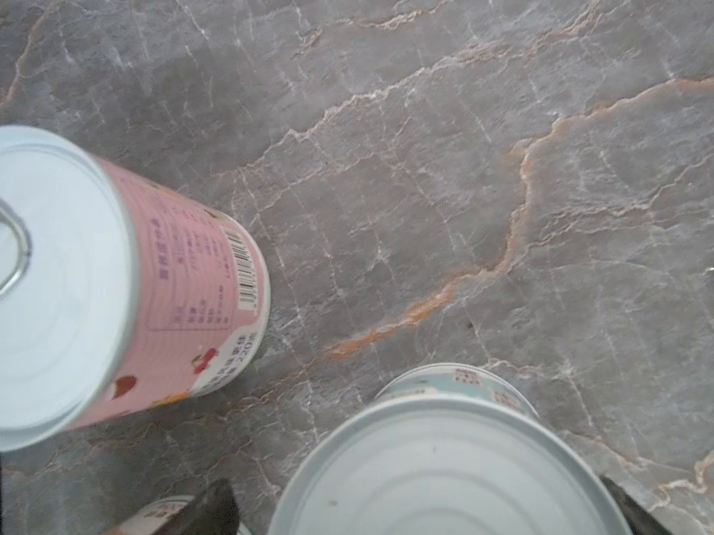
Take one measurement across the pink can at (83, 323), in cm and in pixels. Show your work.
Real size: about 6.3 cm
Opposite edges: (83, 151), (83, 425)
Size in pixels = 425 - 151 = 274 px
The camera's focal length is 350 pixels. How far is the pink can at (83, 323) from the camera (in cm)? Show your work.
Depth = focal length * real size / size in pixels = 350 * 6.3 / 274 = 8.0 cm
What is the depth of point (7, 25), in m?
0.172
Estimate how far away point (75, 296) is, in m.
0.086
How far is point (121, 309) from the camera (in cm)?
8.4
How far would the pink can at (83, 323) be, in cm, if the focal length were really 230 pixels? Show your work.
Depth = focal length * real size / size in pixels = 230 * 6.3 / 274 = 5.3 cm
